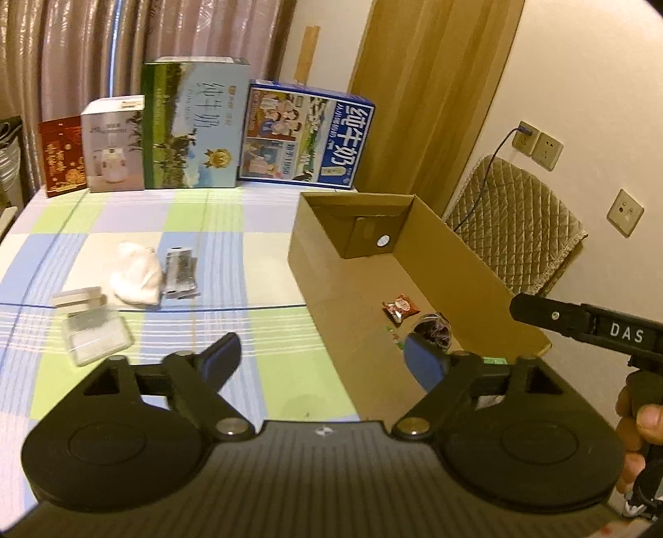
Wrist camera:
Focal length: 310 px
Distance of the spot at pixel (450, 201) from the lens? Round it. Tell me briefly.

Measured from the camera, the spot at pixel (450, 201) is 1.04m away.

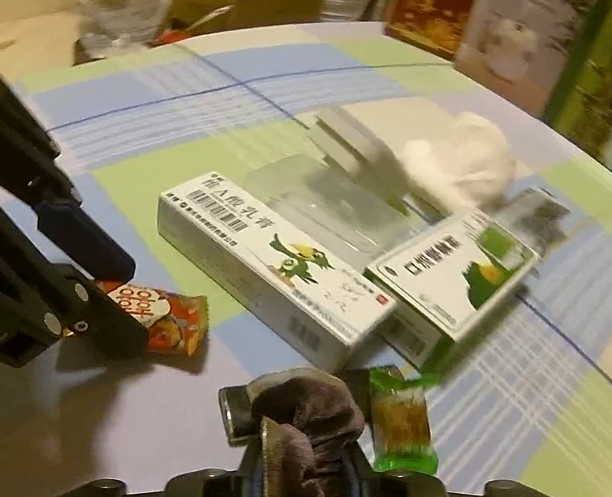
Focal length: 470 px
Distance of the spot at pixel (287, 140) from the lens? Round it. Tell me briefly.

Measured from the camera, the spot at pixel (287, 140) is 0.35m away.

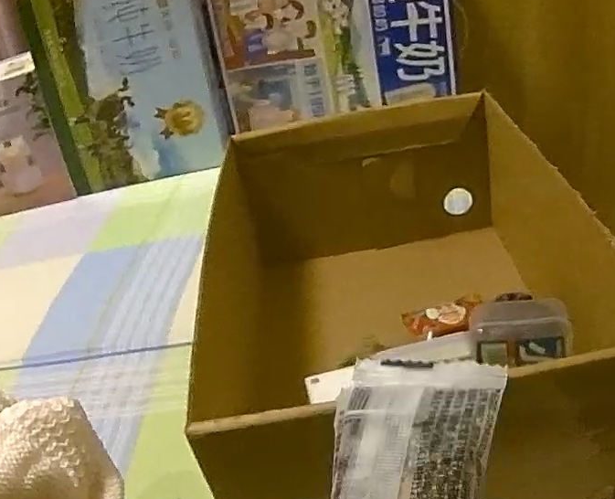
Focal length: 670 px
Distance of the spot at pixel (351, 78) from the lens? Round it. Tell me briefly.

Measured from the camera, the spot at pixel (351, 78) is 0.79m away.

